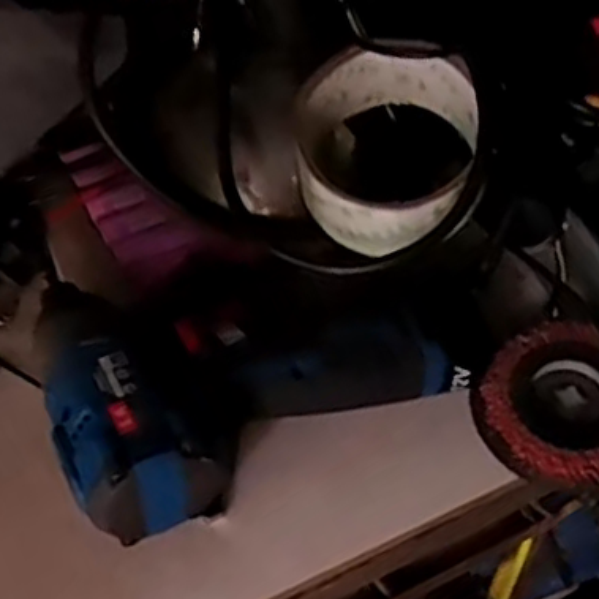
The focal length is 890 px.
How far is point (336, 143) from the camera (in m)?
0.356
